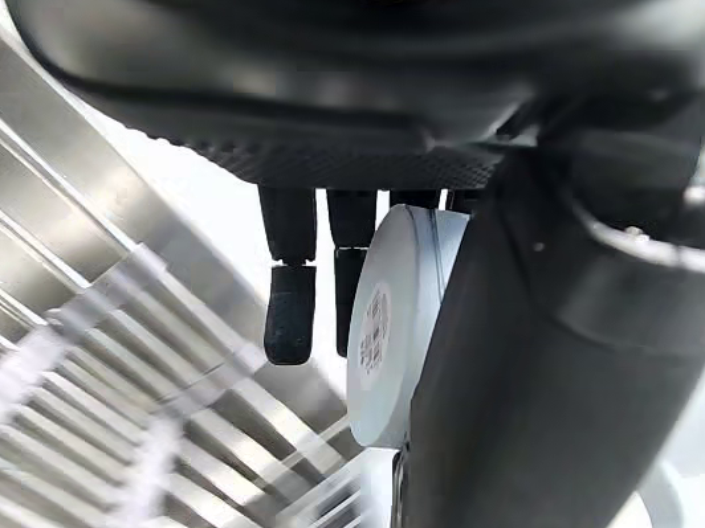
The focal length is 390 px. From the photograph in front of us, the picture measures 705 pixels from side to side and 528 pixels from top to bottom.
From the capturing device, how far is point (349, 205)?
144mm

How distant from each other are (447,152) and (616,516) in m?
0.061

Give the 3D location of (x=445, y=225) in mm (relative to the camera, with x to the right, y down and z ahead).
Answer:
(22, -9, 93)

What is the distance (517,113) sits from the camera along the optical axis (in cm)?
4.7

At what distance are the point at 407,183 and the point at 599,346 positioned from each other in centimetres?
5.4

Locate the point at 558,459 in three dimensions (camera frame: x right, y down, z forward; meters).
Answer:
(0.025, 0.024, 0.045)

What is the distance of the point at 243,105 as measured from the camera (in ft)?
0.169

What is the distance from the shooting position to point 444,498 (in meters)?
0.056

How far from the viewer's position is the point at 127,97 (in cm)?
5.3

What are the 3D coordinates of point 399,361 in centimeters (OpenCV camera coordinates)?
(1.1, 2.2, 8.5)

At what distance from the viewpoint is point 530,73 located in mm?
43

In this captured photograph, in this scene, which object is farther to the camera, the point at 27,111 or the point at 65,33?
the point at 27,111

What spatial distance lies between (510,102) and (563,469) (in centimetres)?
4.4

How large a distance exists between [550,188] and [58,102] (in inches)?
11.73

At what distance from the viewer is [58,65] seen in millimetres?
51

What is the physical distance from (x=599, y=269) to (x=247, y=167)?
0.065 metres

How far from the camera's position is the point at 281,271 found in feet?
0.488

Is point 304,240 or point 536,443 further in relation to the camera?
point 304,240

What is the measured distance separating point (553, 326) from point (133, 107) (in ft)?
0.191

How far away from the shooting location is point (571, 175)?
0.139ft

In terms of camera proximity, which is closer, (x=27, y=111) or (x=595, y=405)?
(x=595, y=405)

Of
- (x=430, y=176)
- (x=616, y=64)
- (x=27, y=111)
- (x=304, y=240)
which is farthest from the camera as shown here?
(x=27, y=111)

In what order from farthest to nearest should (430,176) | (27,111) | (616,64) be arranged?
1. (27,111)
2. (430,176)
3. (616,64)
